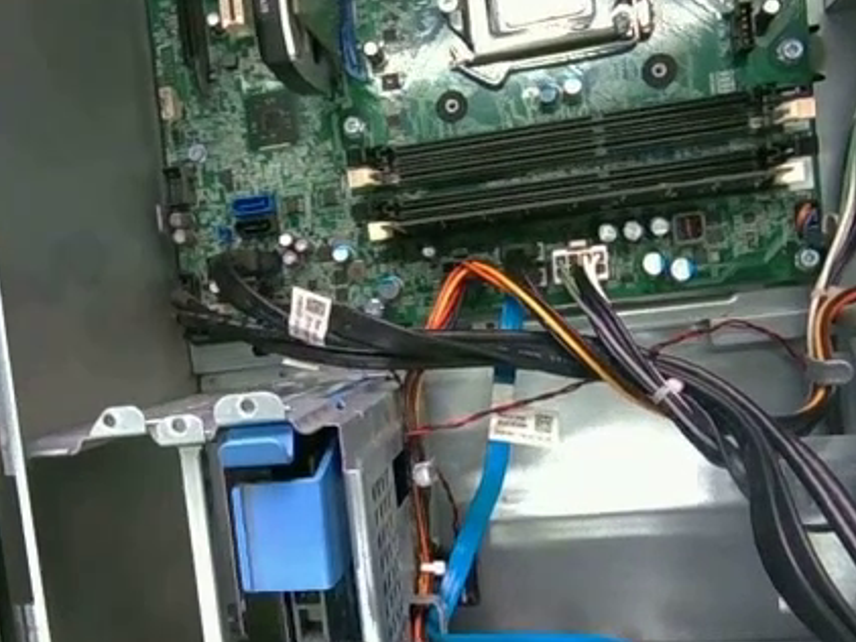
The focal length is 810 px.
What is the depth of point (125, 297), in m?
0.293
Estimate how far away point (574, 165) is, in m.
0.298
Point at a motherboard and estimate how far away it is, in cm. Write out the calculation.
Pixel: (531, 72)
Endpoints: (159, 98), (812, 98)
Size in the image = 812 − 159 = 653 px
Actual size ≈ 24.2 cm
Depth = focal length × actual size ÷ size in the image = 810 × 24.2 ÷ 653 = 30.0 cm
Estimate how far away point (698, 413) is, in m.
0.244
